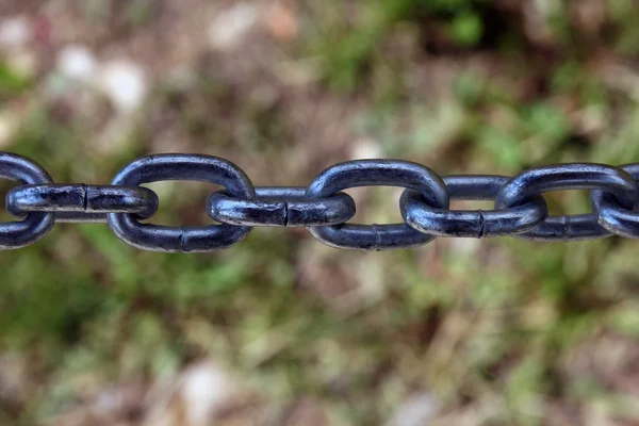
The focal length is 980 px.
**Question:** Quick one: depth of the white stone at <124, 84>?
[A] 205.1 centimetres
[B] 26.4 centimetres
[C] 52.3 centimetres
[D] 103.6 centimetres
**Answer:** [C] 52.3 centimetres

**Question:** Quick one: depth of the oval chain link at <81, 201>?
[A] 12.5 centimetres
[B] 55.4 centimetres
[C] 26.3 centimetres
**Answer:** [C] 26.3 centimetres

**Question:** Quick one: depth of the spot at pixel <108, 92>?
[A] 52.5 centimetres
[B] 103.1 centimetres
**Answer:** [A] 52.5 centimetres

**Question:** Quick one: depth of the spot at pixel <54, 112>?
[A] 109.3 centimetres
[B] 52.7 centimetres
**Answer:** [B] 52.7 centimetres

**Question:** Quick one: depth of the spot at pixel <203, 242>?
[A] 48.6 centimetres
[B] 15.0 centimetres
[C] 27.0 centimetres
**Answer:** [C] 27.0 centimetres

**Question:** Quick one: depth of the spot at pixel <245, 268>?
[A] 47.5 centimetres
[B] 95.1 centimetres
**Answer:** [A] 47.5 centimetres

